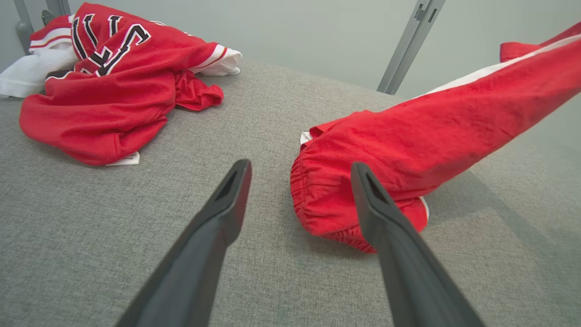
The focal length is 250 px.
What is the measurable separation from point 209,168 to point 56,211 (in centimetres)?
11.0

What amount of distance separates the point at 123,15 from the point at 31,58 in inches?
4.47

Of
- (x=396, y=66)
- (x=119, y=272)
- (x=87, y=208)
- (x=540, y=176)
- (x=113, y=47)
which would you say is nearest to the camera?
(x=119, y=272)

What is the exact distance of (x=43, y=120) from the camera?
20.0cm

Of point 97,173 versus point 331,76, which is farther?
point 331,76

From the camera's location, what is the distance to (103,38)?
0.24 meters

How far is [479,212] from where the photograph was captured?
256 mm

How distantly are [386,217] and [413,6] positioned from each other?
2.423ft

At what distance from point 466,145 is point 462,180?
138 mm

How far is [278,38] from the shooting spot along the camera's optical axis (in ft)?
2.28

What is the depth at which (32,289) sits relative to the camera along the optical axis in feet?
0.47

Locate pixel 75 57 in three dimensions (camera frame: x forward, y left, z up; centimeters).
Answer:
(26.6, 23.7, 11.6)

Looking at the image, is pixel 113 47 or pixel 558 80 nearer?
pixel 558 80

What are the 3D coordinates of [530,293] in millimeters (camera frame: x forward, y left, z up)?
(206, -208, -113)

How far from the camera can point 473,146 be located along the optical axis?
0.18 m

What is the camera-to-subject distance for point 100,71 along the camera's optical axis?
0.22m

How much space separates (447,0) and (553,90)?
2.003 feet

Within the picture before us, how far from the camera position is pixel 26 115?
0.20 m

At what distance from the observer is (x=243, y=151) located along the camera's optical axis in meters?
0.25

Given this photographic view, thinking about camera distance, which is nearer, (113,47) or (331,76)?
(113,47)

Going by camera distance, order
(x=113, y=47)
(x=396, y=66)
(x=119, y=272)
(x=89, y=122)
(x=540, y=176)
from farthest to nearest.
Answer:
(x=396, y=66), (x=540, y=176), (x=113, y=47), (x=89, y=122), (x=119, y=272)

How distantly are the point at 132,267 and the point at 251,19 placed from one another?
2.242ft

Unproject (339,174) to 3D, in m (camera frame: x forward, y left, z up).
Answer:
(0.171, -0.033, -0.008)
